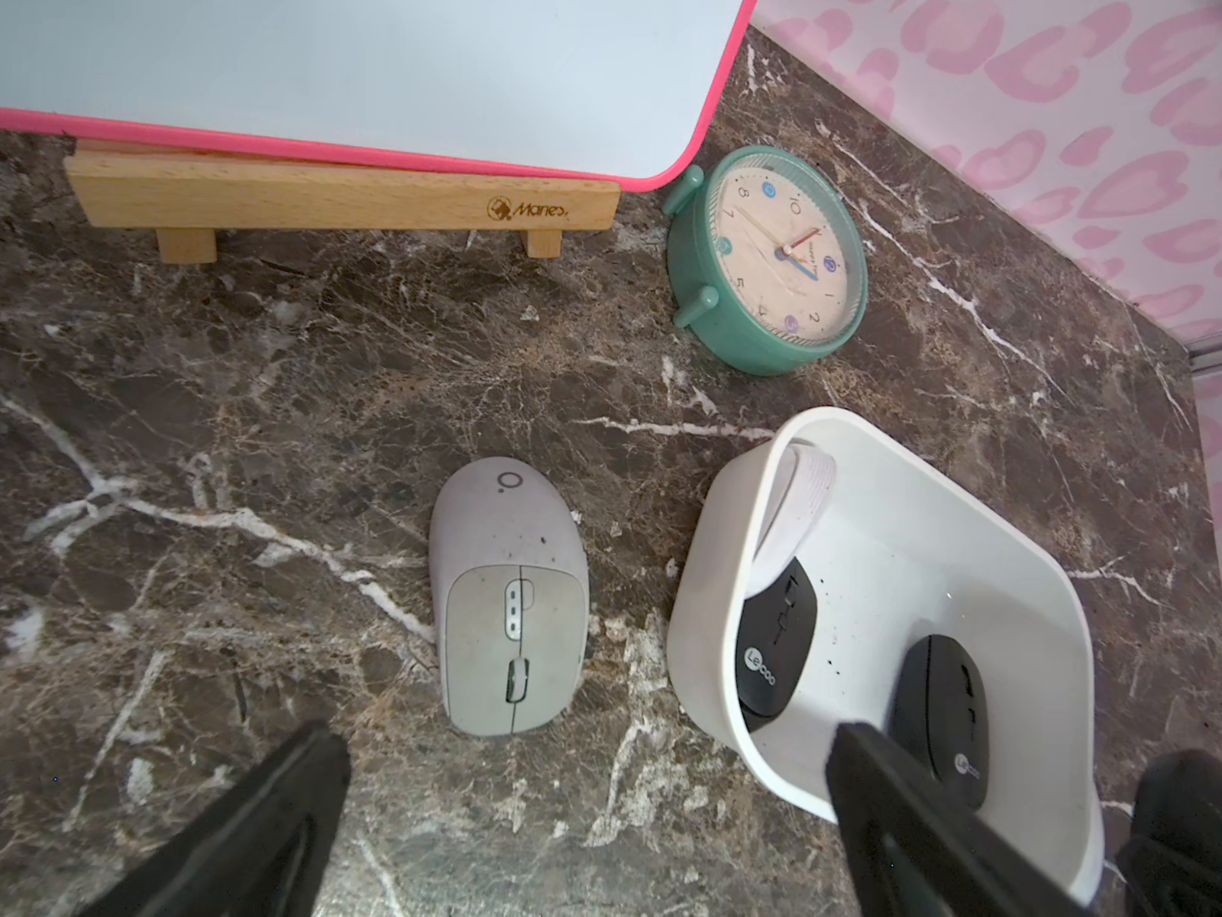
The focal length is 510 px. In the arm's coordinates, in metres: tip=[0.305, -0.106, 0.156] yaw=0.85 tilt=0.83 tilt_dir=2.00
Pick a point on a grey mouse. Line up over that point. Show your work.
Grey mouse: pixel (510, 594)
Where the gripper would land: (465, 678)
Error right in the picture ≈ 0.012 m
Error up in the picture ≈ 0.028 m
Picture right, in the arm's axes = (cos(yaw), sin(yaw)) = (cos(0.85), sin(0.85)) = (0.660, 0.751)
Picture up, in the arm's axes = (-sin(yaw), cos(yaw)) = (-0.751, 0.660)
Move = error right × picture right + error up × picture up = 0.012 × (0.660, 0.751) + 0.028 × (-0.751, 0.660) = (-0.013, 0.027) m
New position = tip + move = (0.305, -0.106) + (-0.013, 0.027) = (0.292, -0.079) m
Length of the move = √((-0.013)² + 0.027²) = 0.030 m
Lined up already (within 0.02 m)? 0.030 ≥ 0.02, so no
